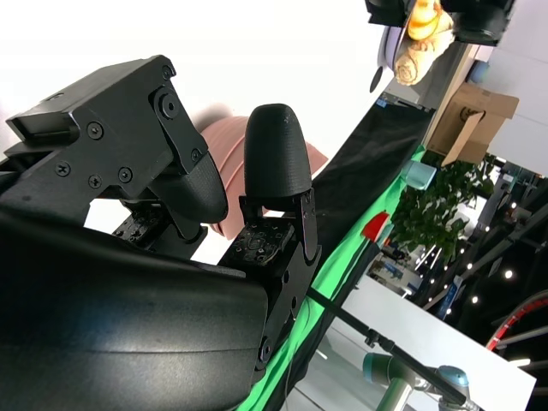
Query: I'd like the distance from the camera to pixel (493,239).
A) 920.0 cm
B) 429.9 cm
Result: B
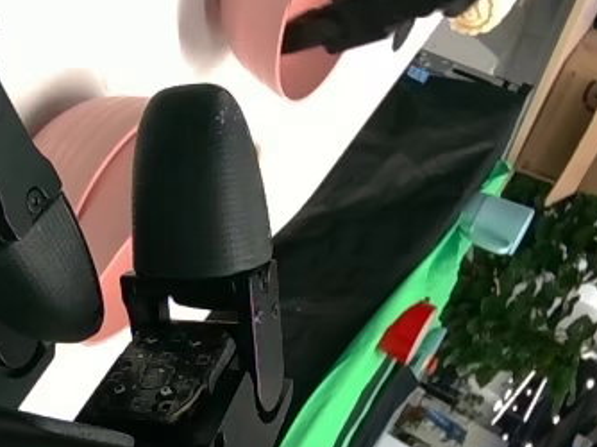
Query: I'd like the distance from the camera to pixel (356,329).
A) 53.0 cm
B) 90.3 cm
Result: B
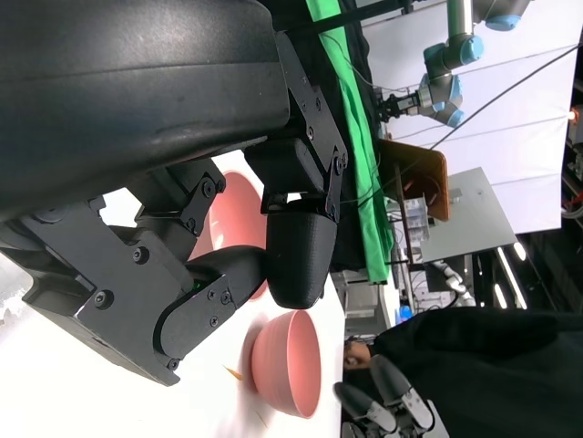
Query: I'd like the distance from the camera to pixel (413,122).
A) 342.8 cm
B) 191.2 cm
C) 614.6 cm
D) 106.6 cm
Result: B
